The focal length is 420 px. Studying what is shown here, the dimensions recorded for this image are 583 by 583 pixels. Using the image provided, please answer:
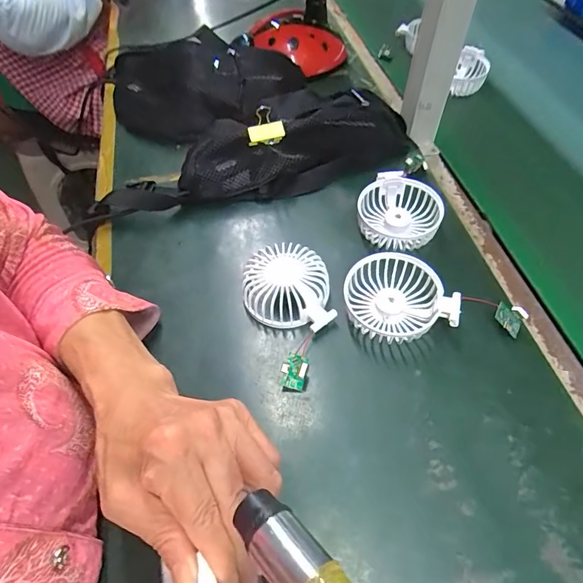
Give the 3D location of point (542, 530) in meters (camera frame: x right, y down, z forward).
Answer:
(0.181, 0.173, 0.302)

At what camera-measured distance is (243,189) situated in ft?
1.655

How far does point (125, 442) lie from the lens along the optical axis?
0.230m

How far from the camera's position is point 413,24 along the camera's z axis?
0.693 meters

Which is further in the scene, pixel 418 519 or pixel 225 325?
pixel 225 325

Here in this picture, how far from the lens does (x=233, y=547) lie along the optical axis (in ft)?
0.736

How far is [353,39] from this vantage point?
72.6cm

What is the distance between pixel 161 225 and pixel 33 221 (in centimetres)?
15.6

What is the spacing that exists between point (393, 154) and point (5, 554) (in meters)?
0.511

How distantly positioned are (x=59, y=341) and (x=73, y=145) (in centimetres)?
88.6

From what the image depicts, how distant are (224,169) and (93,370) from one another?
0.948 ft

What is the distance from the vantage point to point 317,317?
1.300ft

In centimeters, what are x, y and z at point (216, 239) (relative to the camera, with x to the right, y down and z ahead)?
(-8.6, -6.0, 48.0)

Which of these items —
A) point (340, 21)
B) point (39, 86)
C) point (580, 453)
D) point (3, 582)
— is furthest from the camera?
point (39, 86)

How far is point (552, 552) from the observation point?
0.295 m

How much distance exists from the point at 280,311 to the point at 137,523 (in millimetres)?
222

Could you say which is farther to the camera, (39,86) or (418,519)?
(39,86)

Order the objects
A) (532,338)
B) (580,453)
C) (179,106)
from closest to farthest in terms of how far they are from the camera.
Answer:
(580,453)
(532,338)
(179,106)

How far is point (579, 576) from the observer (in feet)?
0.940

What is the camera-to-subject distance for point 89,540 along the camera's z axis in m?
0.276

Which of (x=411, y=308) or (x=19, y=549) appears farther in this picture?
(x=411, y=308)

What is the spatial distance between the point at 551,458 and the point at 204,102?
543mm

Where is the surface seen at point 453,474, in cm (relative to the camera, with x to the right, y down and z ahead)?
(12.7, 14.3, 32.7)
